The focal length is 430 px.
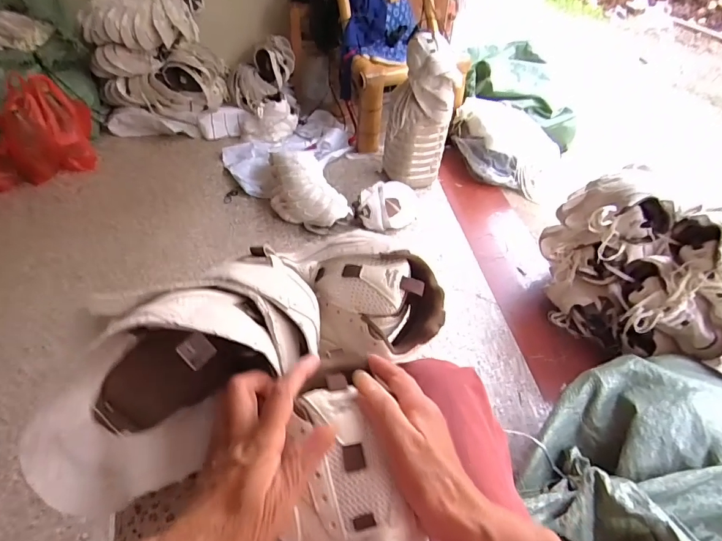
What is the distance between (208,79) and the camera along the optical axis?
1.729m

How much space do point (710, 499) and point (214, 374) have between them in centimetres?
75.1

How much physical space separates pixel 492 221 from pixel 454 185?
201mm

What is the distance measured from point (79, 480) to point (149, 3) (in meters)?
1.729

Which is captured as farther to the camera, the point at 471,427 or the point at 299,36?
the point at 299,36

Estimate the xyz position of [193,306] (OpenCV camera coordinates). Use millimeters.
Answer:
(-131, 28, 335)

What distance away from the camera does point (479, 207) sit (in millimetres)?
1521

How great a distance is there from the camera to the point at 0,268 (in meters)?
1.163

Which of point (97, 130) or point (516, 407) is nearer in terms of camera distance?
point (516, 407)

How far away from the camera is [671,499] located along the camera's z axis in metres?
0.646

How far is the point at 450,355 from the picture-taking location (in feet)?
3.375

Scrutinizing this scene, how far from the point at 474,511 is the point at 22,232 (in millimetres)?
1459

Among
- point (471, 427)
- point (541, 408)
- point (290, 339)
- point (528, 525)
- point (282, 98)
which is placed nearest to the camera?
point (528, 525)

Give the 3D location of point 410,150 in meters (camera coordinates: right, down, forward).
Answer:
(0.166, -0.400, 1.432)

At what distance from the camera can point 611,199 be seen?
933mm

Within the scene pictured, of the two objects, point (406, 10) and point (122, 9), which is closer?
point (122, 9)

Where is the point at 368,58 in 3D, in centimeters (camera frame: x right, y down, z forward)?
(3.0, -78.8, 159.0)

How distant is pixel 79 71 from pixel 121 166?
0.404 meters

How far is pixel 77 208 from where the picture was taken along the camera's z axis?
4.363 ft

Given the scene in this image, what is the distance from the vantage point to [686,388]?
772 millimetres

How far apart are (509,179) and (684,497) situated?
113.2 centimetres

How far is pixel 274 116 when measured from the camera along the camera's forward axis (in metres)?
1.643

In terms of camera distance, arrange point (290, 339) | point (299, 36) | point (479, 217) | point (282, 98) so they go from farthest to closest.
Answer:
point (299, 36)
point (282, 98)
point (479, 217)
point (290, 339)
